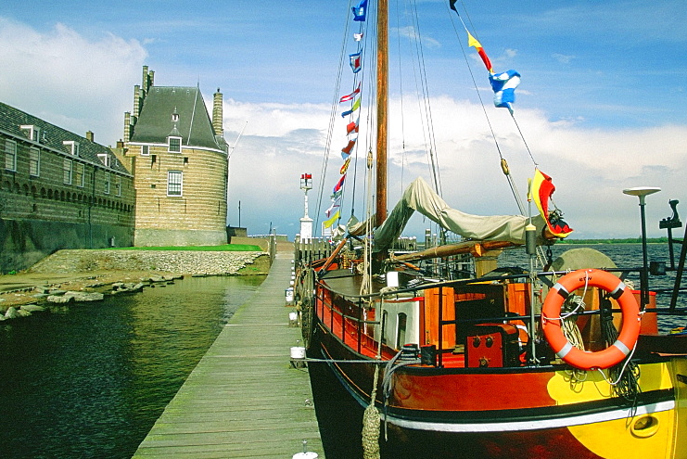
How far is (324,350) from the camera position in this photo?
12.6m

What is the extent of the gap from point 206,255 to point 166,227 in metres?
11.9

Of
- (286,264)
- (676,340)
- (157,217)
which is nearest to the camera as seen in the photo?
(676,340)

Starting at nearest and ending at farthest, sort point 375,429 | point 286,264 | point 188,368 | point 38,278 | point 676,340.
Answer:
point 676,340 → point 375,429 → point 188,368 → point 38,278 → point 286,264

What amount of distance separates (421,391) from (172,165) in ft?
165

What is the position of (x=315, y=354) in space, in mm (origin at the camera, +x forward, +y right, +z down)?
(15456, -785, 3618)

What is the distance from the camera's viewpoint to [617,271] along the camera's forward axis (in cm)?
640

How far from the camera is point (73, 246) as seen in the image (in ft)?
139

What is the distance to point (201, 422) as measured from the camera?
799 centimetres

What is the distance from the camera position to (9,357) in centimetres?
1572

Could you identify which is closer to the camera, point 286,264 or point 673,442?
point 673,442

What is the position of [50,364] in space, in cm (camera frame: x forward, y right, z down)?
(1492, -797, 368)

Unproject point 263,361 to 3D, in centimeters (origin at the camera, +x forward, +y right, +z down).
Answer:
(1179, -174, 289)

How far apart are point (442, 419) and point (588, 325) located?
213 centimetres

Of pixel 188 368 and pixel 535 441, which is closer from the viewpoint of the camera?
pixel 535 441

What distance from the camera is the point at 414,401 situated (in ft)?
21.5

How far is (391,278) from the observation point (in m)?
8.66

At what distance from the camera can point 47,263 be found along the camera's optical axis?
124 feet

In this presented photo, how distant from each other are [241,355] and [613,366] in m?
8.74

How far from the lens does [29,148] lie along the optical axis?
3768cm

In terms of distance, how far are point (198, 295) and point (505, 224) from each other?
26.1 metres

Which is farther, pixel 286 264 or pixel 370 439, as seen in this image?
pixel 286 264

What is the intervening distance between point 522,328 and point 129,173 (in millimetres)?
51573
